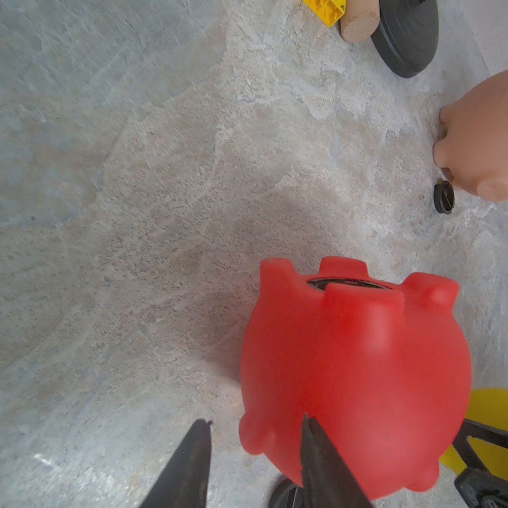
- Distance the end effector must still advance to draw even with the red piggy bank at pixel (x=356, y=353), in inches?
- 0.6in.
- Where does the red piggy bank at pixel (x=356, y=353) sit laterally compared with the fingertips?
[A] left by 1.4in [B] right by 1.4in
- [B] right by 1.4in
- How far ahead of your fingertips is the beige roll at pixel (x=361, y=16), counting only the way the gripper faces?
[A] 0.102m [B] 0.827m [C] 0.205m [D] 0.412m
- [C] 0.205m
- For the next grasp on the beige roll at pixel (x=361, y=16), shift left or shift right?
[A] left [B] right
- [B] right
